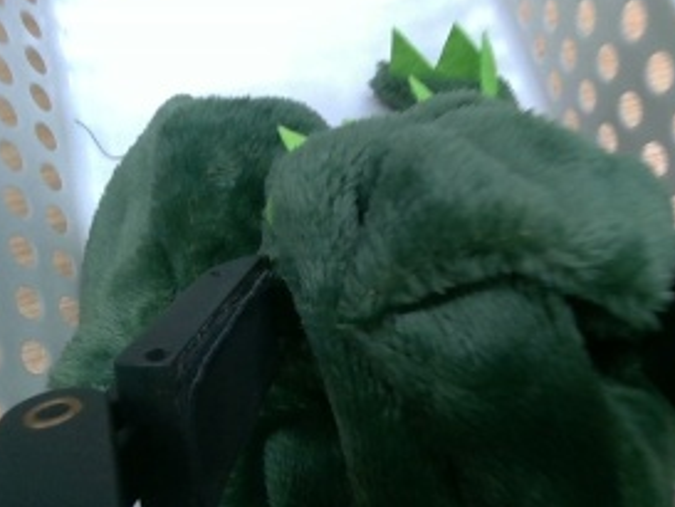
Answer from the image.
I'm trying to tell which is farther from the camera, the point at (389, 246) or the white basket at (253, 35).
the white basket at (253, 35)

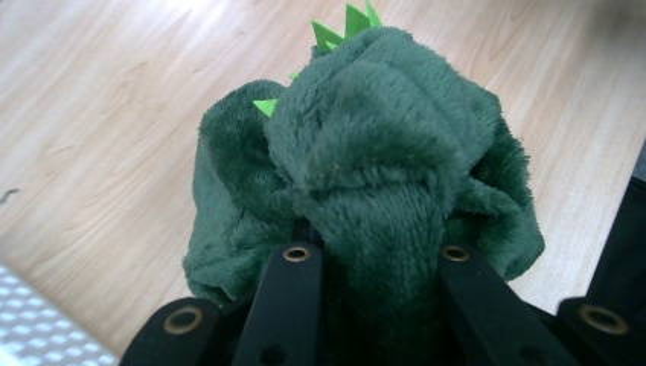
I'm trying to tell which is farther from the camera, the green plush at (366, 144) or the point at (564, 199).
the point at (564, 199)

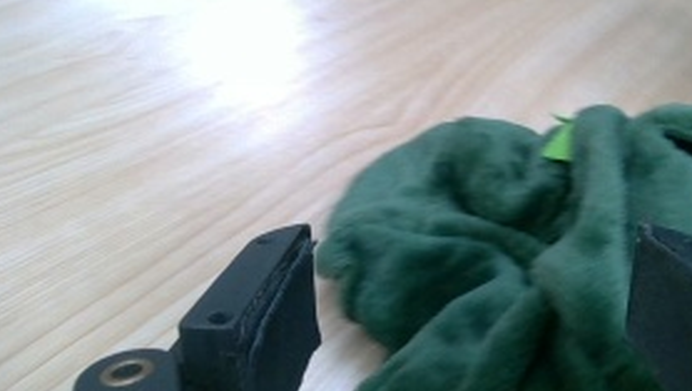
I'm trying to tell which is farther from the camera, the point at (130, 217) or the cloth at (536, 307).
the point at (130, 217)

